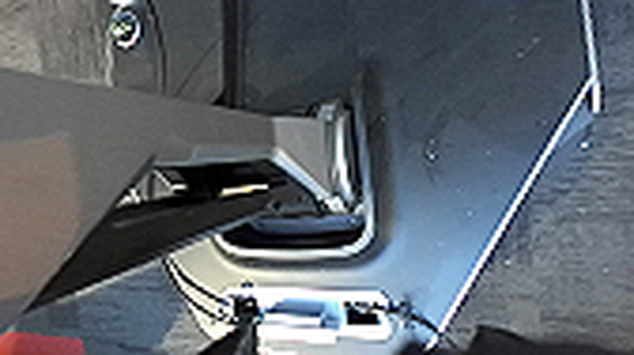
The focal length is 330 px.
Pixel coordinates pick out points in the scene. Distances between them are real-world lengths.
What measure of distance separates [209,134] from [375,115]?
0.846 feet

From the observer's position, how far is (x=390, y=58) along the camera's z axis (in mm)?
387

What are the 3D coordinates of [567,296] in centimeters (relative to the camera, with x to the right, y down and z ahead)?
(47.8, 21.4, 60.1)

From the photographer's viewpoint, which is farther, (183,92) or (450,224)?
(183,92)

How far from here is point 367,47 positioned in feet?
1.303

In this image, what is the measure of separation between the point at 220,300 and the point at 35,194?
384mm

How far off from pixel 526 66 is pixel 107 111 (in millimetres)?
382

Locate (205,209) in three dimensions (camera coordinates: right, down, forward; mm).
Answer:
(-57, 16, 185)

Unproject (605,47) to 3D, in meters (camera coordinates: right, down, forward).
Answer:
(0.483, -0.216, 0.530)

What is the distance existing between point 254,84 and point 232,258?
0.817ft

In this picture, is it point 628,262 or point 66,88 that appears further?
point 628,262

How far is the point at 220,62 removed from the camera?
471 mm

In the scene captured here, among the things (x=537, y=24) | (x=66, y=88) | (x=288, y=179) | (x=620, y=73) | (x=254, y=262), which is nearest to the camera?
(x=66, y=88)

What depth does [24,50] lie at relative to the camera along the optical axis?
39.74 inches

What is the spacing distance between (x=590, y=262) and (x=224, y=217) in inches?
27.08

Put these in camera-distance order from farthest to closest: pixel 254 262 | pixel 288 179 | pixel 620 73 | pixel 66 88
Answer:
1. pixel 620 73
2. pixel 254 262
3. pixel 288 179
4. pixel 66 88

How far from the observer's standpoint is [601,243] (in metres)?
0.576

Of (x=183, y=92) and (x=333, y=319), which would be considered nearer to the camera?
(x=333, y=319)

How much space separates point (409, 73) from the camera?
1.245ft

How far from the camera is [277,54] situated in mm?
473

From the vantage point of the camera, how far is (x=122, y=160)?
0.128m

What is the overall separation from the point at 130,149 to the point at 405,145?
0.309 m

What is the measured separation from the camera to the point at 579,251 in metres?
0.588
